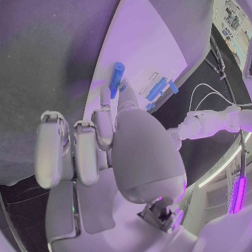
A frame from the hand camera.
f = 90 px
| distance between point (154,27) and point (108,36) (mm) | 63 |
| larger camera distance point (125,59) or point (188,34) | point (188,34) |
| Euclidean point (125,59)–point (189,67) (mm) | 449 |
